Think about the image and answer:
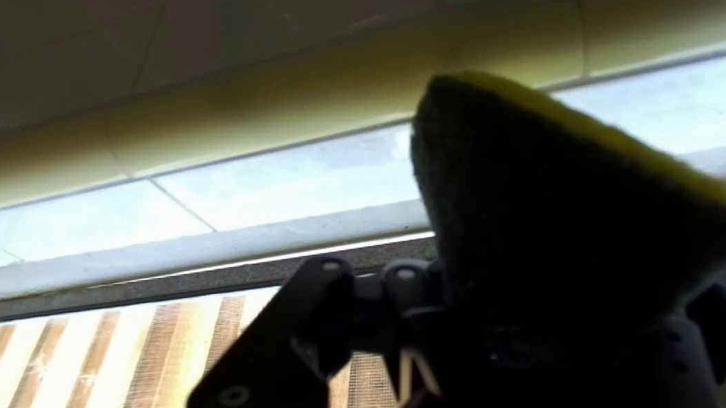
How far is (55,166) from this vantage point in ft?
0.602

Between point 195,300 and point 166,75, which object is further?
point 195,300

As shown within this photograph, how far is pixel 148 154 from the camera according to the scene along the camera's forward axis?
6.78 inches

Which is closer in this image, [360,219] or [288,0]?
[288,0]

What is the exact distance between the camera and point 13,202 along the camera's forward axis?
0.199m

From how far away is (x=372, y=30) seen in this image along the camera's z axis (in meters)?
0.147

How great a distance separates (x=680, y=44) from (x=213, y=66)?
0.439ft

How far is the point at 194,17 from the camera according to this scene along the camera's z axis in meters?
0.187

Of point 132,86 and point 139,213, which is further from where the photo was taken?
point 139,213

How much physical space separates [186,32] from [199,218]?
7.0 centimetres

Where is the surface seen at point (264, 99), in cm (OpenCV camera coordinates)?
(-3.0, -3.2, 15.6)

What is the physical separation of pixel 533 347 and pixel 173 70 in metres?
0.143

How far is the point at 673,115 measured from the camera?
0.141m

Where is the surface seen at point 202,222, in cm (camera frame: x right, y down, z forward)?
(-6.4, 0.7, 20.5)

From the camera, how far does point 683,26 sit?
0.120m

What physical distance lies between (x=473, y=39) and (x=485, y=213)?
6.3cm

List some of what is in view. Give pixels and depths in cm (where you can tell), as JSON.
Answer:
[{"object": "sponge", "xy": [556, 204]}, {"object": "windowsill", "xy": [299, 183], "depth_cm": 17.9}]

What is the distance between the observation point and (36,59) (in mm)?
216
